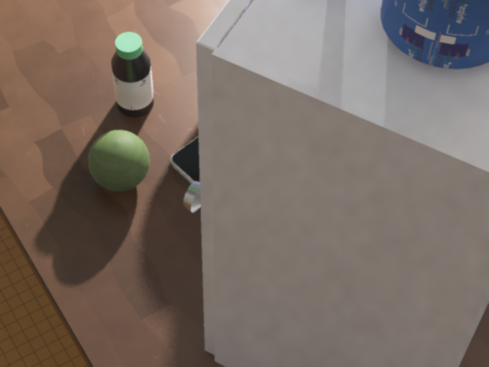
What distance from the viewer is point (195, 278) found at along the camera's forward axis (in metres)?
1.105

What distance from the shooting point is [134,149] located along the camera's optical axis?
1.123m

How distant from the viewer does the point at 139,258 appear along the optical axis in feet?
3.667

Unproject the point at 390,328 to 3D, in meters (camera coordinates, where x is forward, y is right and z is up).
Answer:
(0.813, 0.118, -0.116)

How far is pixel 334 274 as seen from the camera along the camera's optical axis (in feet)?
2.606

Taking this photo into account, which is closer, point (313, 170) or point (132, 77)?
point (313, 170)

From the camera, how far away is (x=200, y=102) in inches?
28.16

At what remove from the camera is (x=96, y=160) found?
1.122 m

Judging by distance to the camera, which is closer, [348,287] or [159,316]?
[348,287]

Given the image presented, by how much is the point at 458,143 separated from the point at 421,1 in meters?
0.090

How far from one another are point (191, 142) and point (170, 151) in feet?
0.088

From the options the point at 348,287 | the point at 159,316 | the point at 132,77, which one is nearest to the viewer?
the point at 348,287

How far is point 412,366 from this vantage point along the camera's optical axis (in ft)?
2.767

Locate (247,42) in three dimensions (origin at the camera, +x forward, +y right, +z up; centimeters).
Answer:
(66.6, 0.2, 9.3)

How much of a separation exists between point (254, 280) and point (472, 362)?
0.312 meters

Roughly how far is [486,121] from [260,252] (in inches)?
10.12

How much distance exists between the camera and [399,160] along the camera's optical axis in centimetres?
64.5

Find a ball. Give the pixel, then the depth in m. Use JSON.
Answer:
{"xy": [118, 160], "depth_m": 1.115}
